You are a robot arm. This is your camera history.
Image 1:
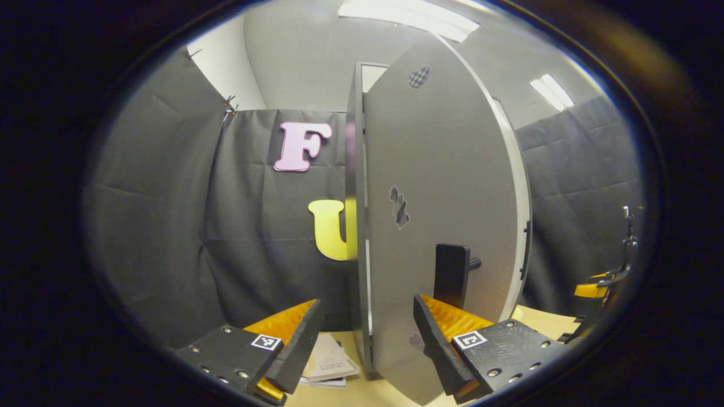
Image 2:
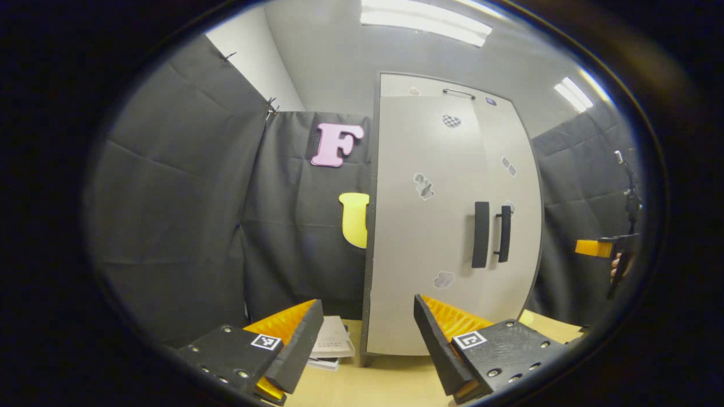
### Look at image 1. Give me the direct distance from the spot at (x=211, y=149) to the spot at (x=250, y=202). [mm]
382

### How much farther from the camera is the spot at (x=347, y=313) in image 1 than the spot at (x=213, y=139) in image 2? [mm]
176

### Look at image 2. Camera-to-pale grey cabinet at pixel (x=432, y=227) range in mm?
366

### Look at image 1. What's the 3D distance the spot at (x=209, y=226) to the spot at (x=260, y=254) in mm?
274

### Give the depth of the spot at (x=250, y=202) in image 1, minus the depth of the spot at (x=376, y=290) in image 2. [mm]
365

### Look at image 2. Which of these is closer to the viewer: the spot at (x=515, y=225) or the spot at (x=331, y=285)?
spot at (x=515, y=225)

